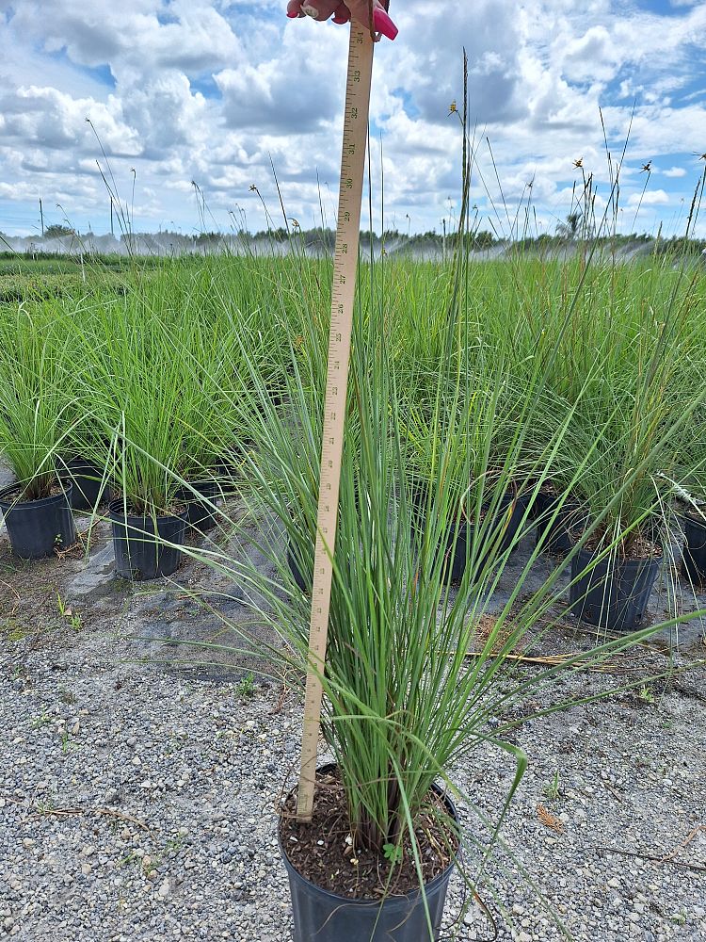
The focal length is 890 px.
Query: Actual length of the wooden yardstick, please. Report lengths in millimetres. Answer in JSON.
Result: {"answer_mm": 890}
